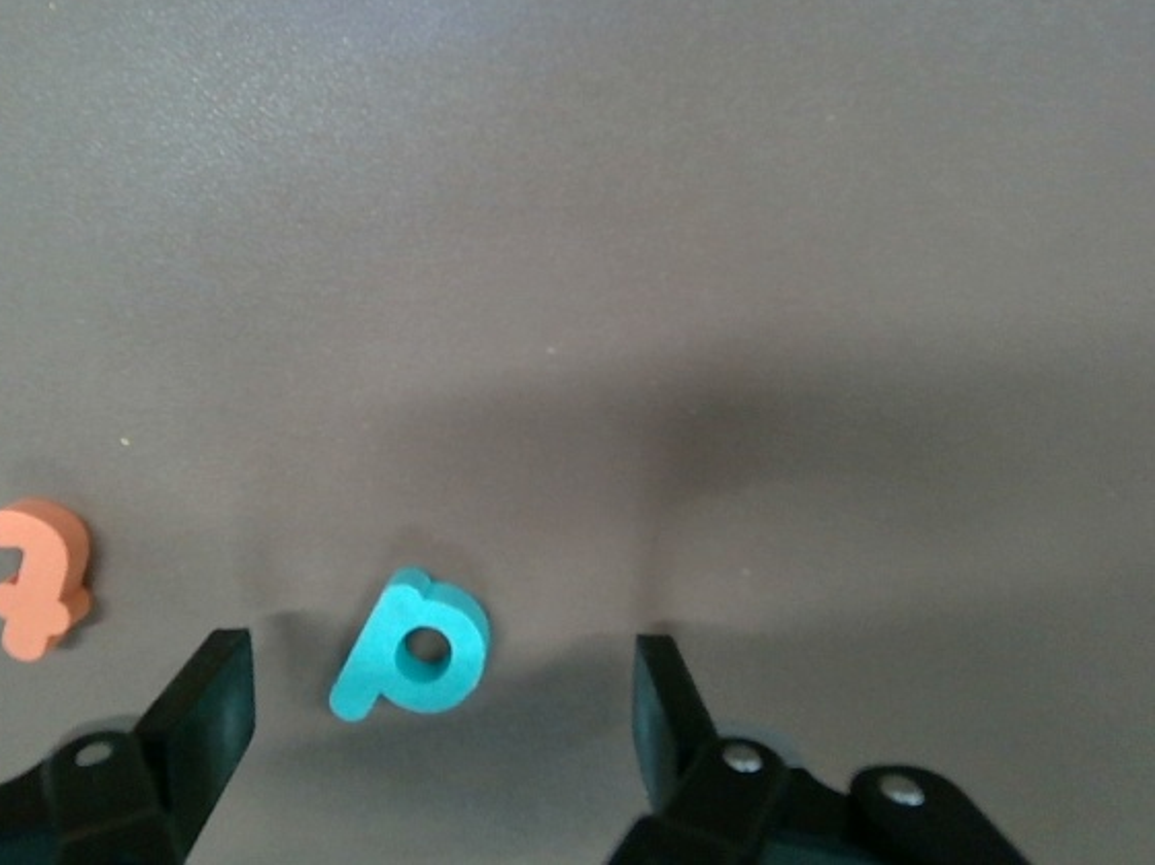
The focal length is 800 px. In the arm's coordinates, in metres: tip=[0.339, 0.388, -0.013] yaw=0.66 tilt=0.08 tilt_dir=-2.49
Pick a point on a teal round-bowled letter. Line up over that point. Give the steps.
Teal round-bowled letter: at (414, 647)
Spot straight below the gripper: (449, 664)
Error right in the image ~ -0.007 m
Error up in the image ~ 0.004 m
Image right, in the arm's axes = (cos(yaw), sin(yaw)) = (cos(0.66), sin(0.66)) = (0.790, 0.613)
Image up, in the arm's axes = (-sin(yaw), cos(yaw)) = (-0.613, 0.790)
Move = error right * image right + error up * image up = -0.007 * (0.790, 0.613) + 0.004 * (-0.613, 0.790) = (-0.008, -0.001) m
Goal = tip + move = (0.339, 0.388) + (-0.008, -0.001) = (0.331, 0.387) m
Length of the move = sqrt((-0.008)**2 + (-0.001)**2) = 0.008 m
Lined up to begin with (within 0.02 m)? 0.008 < 0.02, so yes
